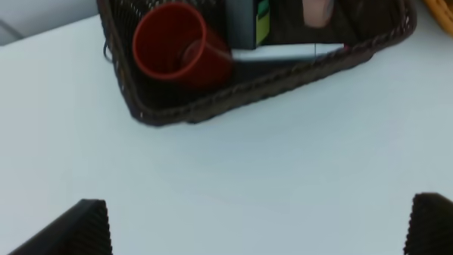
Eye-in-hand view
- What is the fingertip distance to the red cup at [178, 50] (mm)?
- Approx. 418 mm
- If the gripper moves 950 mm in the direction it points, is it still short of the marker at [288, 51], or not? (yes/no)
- No
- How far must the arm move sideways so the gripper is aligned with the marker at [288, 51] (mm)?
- Right by 46 mm
